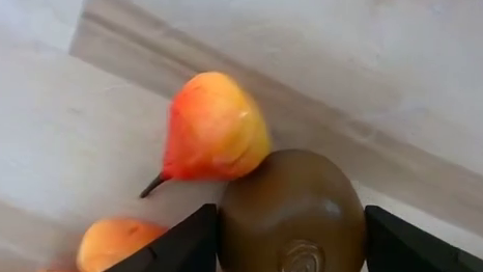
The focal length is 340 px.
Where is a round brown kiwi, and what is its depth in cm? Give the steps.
Location: (292, 232)
Edge pixels: (220, 234), (365, 234)
Apparent span = 365 − 220 = 145 px
Physical span ≈ 4.1 cm
Distance from the camera = focal length × physical span / apparent span = 340 × 4.1 / 145 = 9.6 cm
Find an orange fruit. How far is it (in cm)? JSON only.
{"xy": [117, 237], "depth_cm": 10.5}
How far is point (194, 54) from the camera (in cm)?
10.4
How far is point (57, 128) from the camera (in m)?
0.106
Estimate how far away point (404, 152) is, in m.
0.117
